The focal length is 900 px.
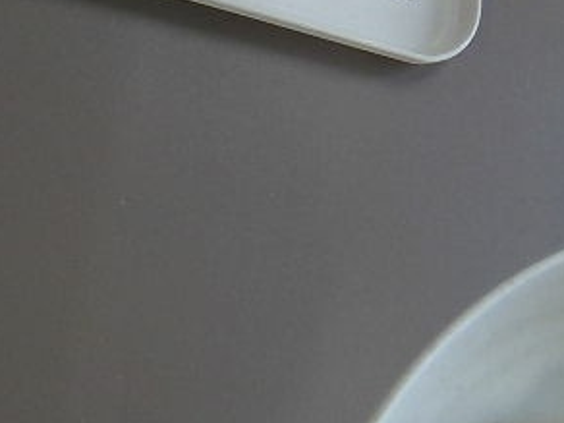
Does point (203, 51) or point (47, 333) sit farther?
point (203, 51)

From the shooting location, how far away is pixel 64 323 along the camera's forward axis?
0.357 metres

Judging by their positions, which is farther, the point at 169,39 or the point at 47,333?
the point at 169,39

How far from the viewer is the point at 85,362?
1.173ft

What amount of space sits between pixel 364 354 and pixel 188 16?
0.562 feet

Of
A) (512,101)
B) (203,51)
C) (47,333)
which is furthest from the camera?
(512,101)

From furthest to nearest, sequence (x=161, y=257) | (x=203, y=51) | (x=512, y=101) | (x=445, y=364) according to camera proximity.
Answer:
(x=512, y=101), (x=203, y=51), (x=161, y=257), (x=445, y=364)

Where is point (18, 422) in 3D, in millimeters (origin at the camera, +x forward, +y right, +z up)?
(342, -104, -83)

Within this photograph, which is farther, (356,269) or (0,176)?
(356,269)

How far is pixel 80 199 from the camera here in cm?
37.0

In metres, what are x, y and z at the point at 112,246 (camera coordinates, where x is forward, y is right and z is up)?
(0.372, -0.071, -0.014)

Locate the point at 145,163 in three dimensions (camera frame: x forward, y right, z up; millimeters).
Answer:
(385, -58, 21)

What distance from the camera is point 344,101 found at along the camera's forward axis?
432 millimetres

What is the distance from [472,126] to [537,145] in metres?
0.039

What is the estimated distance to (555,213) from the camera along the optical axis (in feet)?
1.544

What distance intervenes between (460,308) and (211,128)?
148mm

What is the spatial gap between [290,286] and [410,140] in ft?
0.320

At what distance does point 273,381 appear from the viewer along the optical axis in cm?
39.0

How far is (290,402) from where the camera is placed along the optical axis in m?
0.391

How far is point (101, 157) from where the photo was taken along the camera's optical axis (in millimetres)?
377

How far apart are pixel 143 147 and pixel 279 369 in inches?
4.46

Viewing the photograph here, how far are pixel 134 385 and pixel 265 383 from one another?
0.195 ft

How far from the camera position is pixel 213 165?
39.8 centimetres
